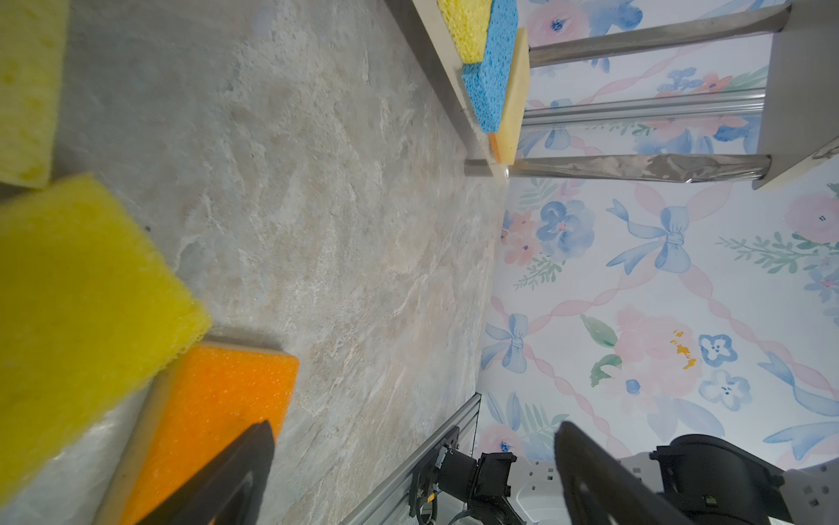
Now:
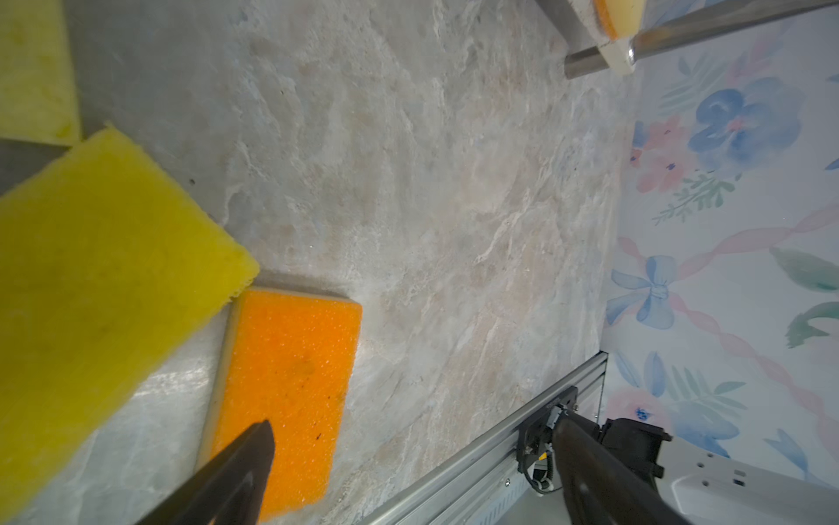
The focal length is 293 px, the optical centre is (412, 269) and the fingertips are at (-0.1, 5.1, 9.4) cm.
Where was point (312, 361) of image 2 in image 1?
[246, 419]
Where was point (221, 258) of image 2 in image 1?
[176, 312]
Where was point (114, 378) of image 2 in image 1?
[17, 455]
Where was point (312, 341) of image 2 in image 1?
[250, 397]
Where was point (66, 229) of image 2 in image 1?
[6, 278]
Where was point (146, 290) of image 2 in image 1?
[86, 347]
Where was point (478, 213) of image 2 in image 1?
[398, 274]
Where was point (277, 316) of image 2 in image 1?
[220, 372]
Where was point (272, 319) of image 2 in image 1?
[215, 376]
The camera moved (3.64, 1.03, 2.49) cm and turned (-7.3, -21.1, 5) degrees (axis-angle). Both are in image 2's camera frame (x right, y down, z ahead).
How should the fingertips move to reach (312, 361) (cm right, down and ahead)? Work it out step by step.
In image 1: (246, 419)
Lens distortion: small
With the camera's turn undone = (246, 419) rotated by (7.3, 21.1, -5) degrees = (383, 368)
Disparity in x = 383 − 312 = 71 px
Pixels from centre = 383 − 412 = -29 px
Depth = (focal length × move right − pixels from centre × move ahead) ÷ disparity = (293 × 3.64 − (-29) × 2.49) ÷ 71 = (1066.52 − (-72.21)) ÷ 71 = 1138.73 ÷ 71 = 16.0 cm
Right of the camera ≈ -5.5 cm
Down from the camera ≈ 4.7 cm
From the fingertips = (right, down, depth) − fingertips = (-5.5, 4.7, 16.0) − (-0.1, 5.1, 9.4) = (-5.4, -0.4, 6.6) cm
Would closing now pinch that exact spot? no
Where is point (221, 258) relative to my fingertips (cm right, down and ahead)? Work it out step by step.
In image 1: (176, 312)
Lens distortion: small
With the camera's turn undone = (176, 312) rotated by (7.3, 21.1, -5) degrees = (322, 282)
Disparity in x = 322 − 221 = 101 px
Pixels from centre = 322 − 412 = -90 px
Depth = (focal length × move right − pixels from centre × move ahead) ÷ disparity = (293 × 3.64 − (-90) × 2.49) ÷ 101 = (1066.52 − (-224.1)) ÷ 101 = 1290.62 ÷ 101 = 12.8 cm
Right of the camera = (x − centre x) × depth ÷ focal length = (221 − 412) × 12.8 ÷ 293 = -8.3 cm
Down from the camera = (y − centre y) × depth ÷ focal length = (258 − 269) × 12.8 ÷ 293 = -0.5 cm
From the fingertips = (right, down, depth) − fingertips = (-8.3, -0.5, 12.8) − (-0.1, 5.1, 9.4) = (-8.2, -5.6, 3.4) cm
Would closing now pinch that exact spot? no
